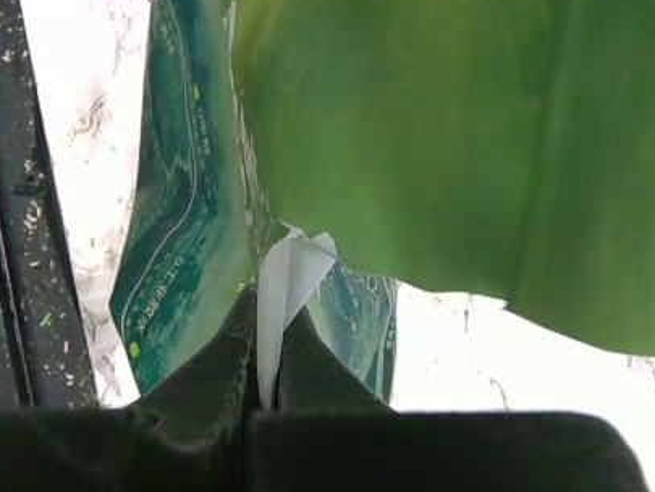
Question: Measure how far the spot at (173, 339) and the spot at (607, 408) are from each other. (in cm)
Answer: 25.8

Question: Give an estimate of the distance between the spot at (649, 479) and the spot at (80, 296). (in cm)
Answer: 30.8

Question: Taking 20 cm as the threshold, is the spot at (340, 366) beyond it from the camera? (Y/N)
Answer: N

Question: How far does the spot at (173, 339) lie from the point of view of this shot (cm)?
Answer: 17.8

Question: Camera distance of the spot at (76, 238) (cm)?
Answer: 31.1

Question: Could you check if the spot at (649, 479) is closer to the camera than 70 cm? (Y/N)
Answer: Y

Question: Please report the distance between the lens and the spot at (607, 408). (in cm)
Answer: 34.2

